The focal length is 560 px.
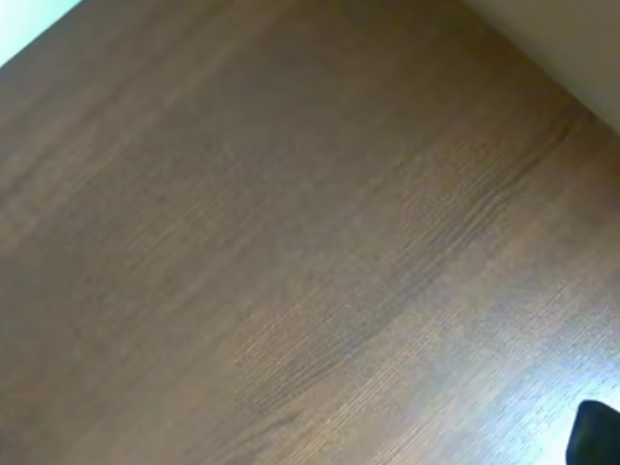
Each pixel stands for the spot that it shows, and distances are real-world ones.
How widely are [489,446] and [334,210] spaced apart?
0.229 metres

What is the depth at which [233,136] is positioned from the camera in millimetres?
505

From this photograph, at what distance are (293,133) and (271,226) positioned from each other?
0.290ft

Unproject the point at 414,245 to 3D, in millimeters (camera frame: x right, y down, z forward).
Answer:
(89, 11, 485)

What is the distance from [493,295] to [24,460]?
0.409 meters

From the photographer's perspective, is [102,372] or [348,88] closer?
[102,372]

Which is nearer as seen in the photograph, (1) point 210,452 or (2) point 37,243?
(1) point 210,452

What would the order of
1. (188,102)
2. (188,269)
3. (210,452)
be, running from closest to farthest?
(210,452), (188,269), (188,102)

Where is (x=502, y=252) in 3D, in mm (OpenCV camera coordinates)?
(164, 17, 486)

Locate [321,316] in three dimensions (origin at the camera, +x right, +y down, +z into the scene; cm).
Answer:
(0.9, 7.0, 47.1)

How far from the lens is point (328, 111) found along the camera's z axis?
511 mm

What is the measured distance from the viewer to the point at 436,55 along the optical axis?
20.65 inches

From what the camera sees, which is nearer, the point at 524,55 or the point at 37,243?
the point at 37,243

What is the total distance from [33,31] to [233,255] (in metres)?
0.289

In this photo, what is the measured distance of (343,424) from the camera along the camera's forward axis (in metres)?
0.453

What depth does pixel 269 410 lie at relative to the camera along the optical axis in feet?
1.490

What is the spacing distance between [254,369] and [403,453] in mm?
137

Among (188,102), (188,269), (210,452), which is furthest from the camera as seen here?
(188,102)

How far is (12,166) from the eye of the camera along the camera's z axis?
0.495 meters

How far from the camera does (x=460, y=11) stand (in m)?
0.535

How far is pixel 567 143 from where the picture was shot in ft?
1.666

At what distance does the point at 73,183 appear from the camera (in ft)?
1.616

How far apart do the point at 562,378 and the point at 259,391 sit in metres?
0.248
